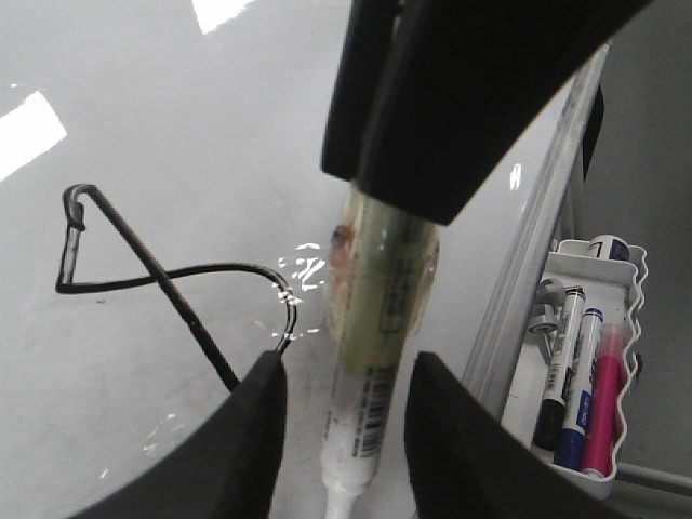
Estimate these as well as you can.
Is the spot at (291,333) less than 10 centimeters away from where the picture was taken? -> No
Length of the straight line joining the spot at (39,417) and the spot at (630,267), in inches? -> 18.0 inches
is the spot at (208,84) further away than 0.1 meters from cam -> Yes
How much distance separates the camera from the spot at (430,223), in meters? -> 0.114 meters
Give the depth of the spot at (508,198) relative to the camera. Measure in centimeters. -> 30.9 centimeters
